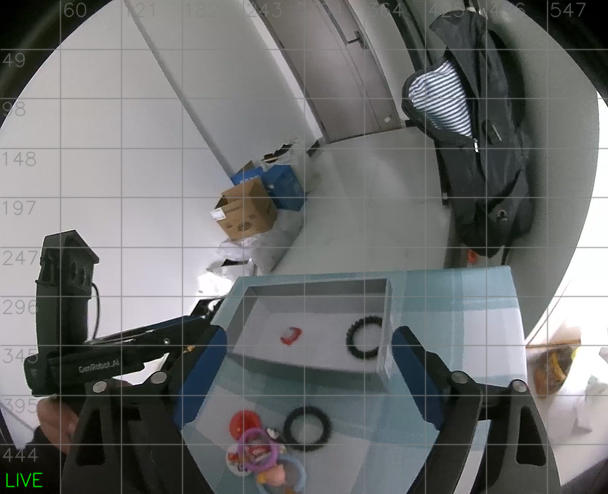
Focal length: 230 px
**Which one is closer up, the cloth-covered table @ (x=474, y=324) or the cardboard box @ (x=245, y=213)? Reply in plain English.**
The cloth-covered table is closest.

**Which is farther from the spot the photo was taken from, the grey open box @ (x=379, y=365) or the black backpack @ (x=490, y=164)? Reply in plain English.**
I think the black backpack.

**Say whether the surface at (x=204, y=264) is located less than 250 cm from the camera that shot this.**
yes

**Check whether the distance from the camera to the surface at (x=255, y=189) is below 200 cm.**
yes

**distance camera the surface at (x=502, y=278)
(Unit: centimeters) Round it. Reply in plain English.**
The surface at (x=502, y=278) sits about 21 cm away.

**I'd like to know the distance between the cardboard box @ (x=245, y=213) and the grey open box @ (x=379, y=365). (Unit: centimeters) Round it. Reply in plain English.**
I'd say 104 cm.

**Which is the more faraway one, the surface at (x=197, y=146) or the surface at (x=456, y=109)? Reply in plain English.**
Looks like the surface at (x=197, y=146).

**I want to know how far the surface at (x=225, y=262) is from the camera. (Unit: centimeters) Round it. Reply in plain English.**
The surface at (x=225, y=262) sits about 122 cm away.

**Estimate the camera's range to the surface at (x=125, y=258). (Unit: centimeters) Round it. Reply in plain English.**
Looks like 77 cm.

